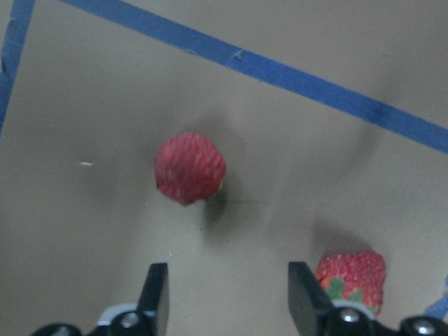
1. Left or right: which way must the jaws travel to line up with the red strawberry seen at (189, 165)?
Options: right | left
left
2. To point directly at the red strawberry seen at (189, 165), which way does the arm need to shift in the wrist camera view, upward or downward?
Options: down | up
up
